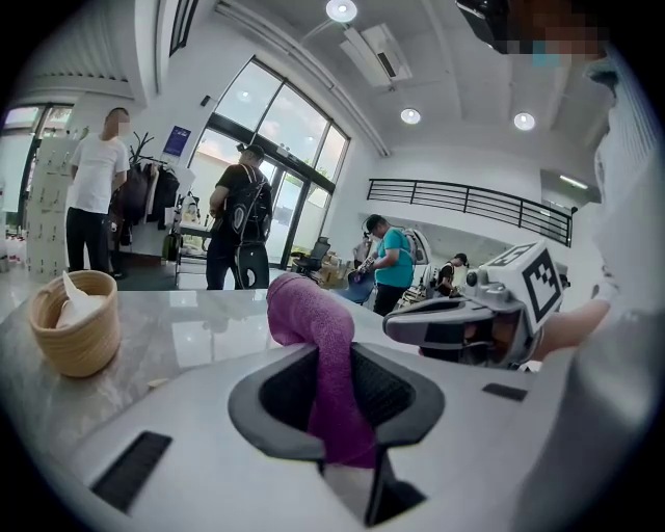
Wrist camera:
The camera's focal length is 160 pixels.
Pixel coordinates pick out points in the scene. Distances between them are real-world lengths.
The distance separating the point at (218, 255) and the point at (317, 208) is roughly three hundred seventy-seven centimetres.
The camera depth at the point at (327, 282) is four hundred centimetres.
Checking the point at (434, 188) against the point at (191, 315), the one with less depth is the point at (191, 315).
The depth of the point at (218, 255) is one hundred eight centimetres.
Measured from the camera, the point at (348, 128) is three hundred ninety centimetres away.
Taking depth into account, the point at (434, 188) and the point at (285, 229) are four hundred forty-six centimetres apart.
